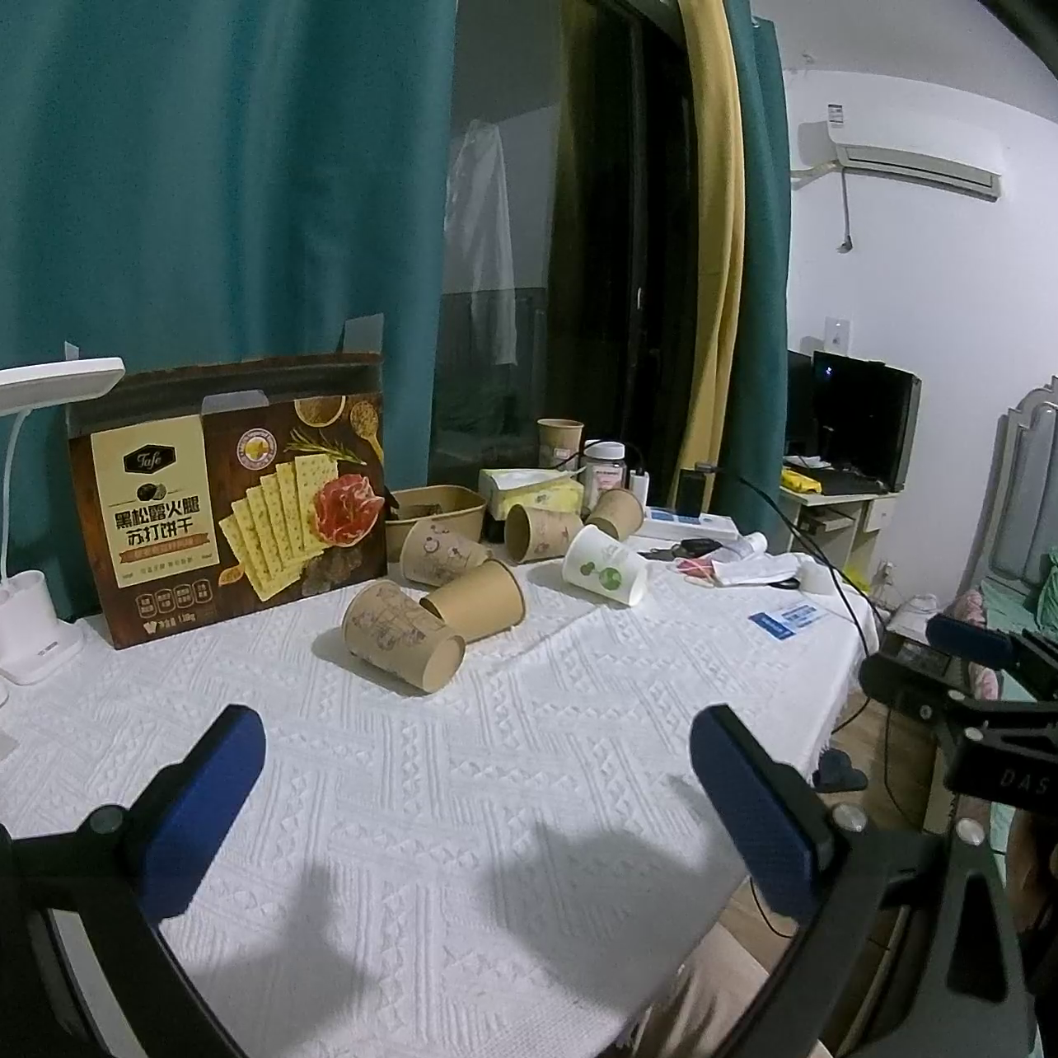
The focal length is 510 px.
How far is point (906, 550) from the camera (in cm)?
154.0
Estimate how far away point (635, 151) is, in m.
0.947
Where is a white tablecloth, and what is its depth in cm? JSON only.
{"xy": [482, 808], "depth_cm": 29.6}
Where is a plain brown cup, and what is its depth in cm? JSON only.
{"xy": [478, 600], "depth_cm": 45.4}
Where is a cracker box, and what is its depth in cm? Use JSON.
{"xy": [235, 512], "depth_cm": 45.8}
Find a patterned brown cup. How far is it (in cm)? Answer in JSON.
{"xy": [404, 637], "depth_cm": 38.8}
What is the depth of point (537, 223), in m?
1.250
